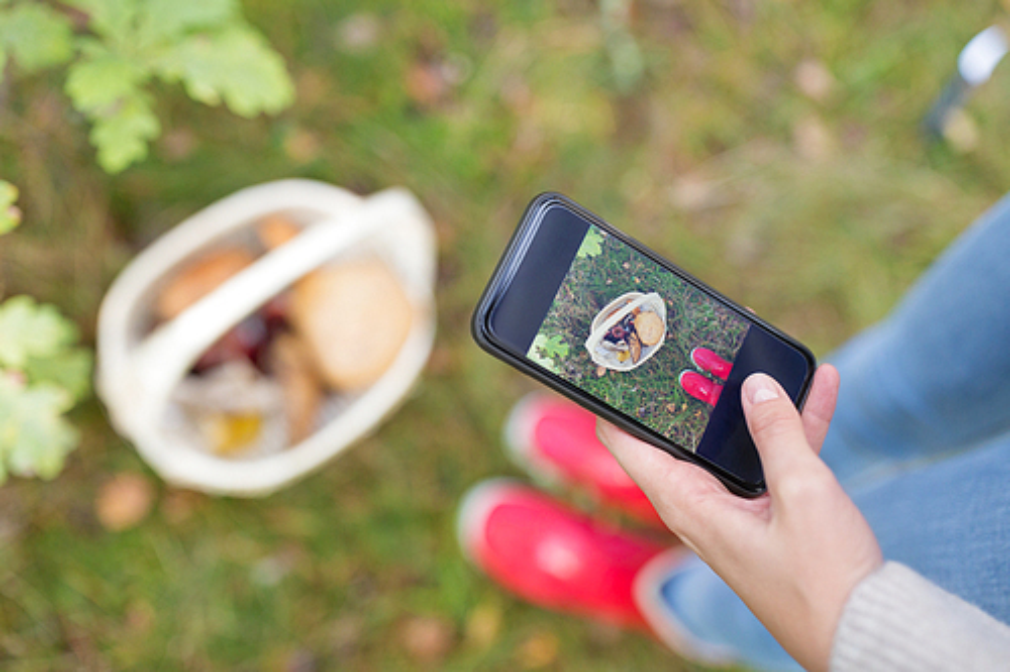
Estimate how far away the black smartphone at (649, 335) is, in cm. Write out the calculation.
Opposite edges: (511, 238), (802, 407)
Real span parallel to the image plane ≈ 14.6 cm
Span in pixels = √((802 - 511)² + (407 - 238)²) = 337 px
Focal length ≈ 1240 px
Depth = focal length × real span / span in pixels = 1240 × 14.6 / 337 = 53.7 cm
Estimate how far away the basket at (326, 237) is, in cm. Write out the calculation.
Opposite edges: (96, 332), (435, 332)
Real span parallel to the image plane ≈ 19.1 cm
Span in pixels = 435 - 96 = 339 px
Depth = focal length × real span / span in pixels = 1240 × 19.1 / 339 = 69.9 cm
